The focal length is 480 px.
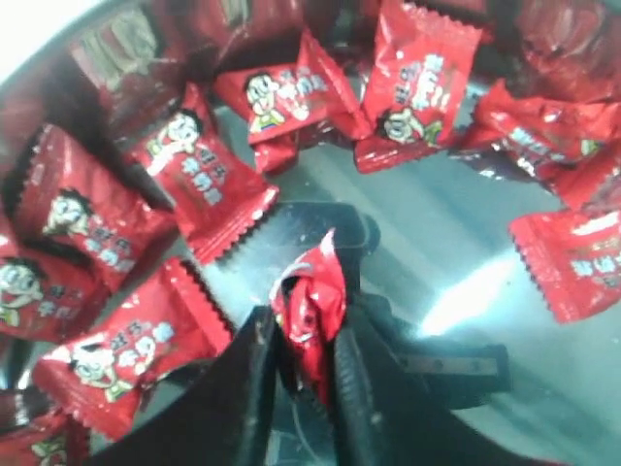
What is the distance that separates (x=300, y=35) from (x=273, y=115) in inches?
0.90

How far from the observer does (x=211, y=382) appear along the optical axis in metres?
0.080

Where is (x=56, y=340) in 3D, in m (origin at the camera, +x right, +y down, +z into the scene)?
(-0.064, 0.032, 0.123)

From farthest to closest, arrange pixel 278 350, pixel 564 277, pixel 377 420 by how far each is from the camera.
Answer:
pixel 564 277
pixel 278 350
pixel 377 420

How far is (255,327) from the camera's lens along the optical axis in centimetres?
10.1

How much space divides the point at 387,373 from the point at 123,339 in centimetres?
7.1

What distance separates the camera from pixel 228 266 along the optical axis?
13.3 centimetres

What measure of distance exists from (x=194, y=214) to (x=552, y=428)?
11.2 centimetres

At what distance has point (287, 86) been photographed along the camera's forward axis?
11.4cm

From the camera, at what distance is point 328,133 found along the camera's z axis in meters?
0.124

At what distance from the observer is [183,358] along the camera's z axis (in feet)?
0.409

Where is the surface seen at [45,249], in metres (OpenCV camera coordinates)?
(-0.065, 0.009, 0.120)

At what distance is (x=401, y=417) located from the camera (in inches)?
2.81

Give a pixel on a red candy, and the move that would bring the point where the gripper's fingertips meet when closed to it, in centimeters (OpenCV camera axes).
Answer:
(309,309), offset (0.1, -1.2, -1.9)

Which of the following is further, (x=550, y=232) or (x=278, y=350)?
(x=550, y=232)

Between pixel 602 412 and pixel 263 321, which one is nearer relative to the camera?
pixel 263 321

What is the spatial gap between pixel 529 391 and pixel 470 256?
40 mm

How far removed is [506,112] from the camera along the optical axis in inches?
4.42
